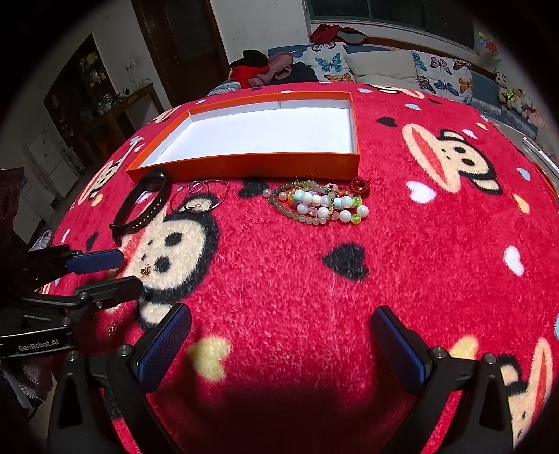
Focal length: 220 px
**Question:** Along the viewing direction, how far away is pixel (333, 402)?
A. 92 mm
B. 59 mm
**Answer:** A

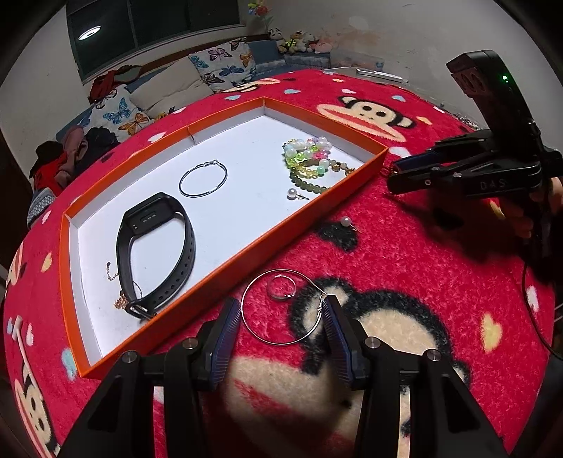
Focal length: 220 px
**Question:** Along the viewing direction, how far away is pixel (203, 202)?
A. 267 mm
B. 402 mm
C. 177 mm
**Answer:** C

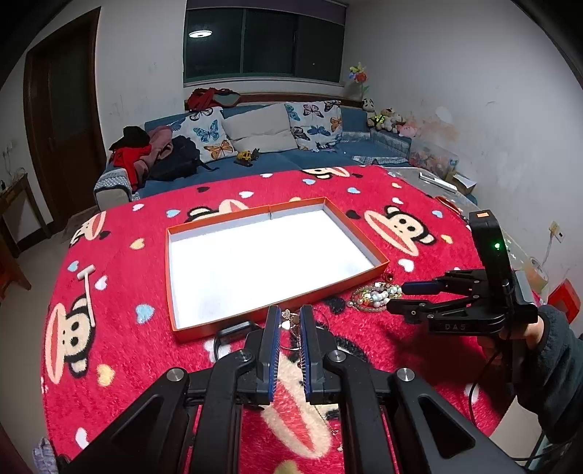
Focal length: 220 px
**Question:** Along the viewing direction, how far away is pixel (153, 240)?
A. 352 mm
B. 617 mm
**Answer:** A

